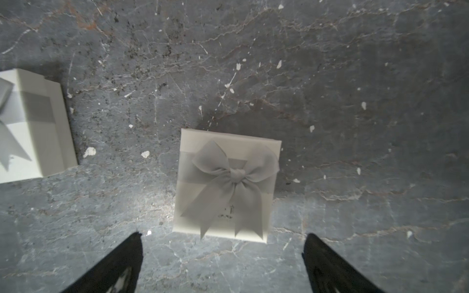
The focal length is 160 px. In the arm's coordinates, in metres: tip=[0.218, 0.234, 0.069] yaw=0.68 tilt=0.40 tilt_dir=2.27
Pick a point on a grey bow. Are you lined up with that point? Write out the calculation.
Grey bow: at (232, 186)
Where the gripper would land: (227, 216)
Error right in the image ≈ 0.003 m
Error up in the image ≈ 0.023 m
Image right, in the arm's axes = (cos(yaw), sin(yaw)) = (cos(0.68), sin(0.68)) = (0.778, 0.629)
Image up, in the arm's axes = (-sin(yaw), cos(yaw)) = (-0.629, 0.778)
Move = error right × image right + error up × image up = 0.003 × (0.778, 0.629) + 0.023 × (-0.629, 0.778) = (-0.012, 0.020) m
New position = tip + move = (0.218, 0.234) + (-0.012, 0.020) = (0.206, 0.254) m
Distance to move = √((-0.012)² + 0.020²) = 0.023 m
Lined up (within 0.02 m)? 0.023 ≥ 0.02, so no
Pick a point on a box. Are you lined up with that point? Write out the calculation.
Box: at (33, 113)
Where the gripper would land: (227, 216)
Error right in the image ≈ -0.143 m
Error up in the image ≈ 0.071 m
Image right, in the arm's axes = (cos(yaw), sin(yaw)) = (cos(0.68), sin(0.68)) = (0.778, 0.629)
Image up, in the arm's axes = (-sin(yaw), cos(yaw)) = (-0.629, 0.778)
Move = error right × image right + error up × image up = -0.143 × (0.778, 0.629) + 0.071 × (-0.629, 0.778) = (-0.156, -0.035) m
New position = tip + move = (0.218, 0.234) + (-0.156, -0.035) = (0.062, 0.199) m
Distance to move = √((-0.156)² + (-0.035)²) = 0.160 m
Lined up (within 0.02 m)? 0.160 ≥ 0.02, so no
